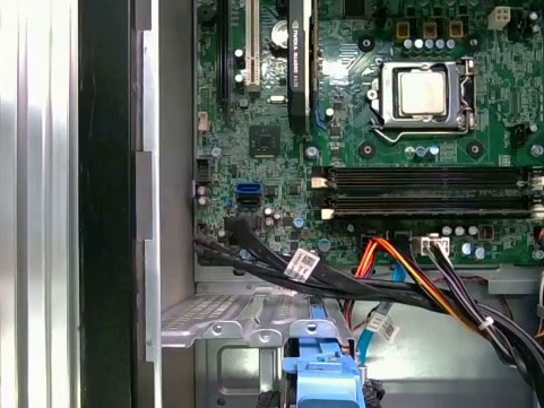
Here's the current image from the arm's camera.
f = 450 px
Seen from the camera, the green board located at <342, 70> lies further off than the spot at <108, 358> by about 16.3 centimetres.
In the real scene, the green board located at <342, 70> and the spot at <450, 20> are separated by 8.1 centimetres, point to point.
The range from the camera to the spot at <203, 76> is 32.3 centimetres.
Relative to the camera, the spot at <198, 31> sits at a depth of 32.5 centimetres.
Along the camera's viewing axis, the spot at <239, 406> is 31.8 centimetres out.
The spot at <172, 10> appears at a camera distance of 28.3 centimetres.
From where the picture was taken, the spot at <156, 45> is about 16.9 centimetres away.
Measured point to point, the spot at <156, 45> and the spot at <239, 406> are 25.4 centimetres apart.
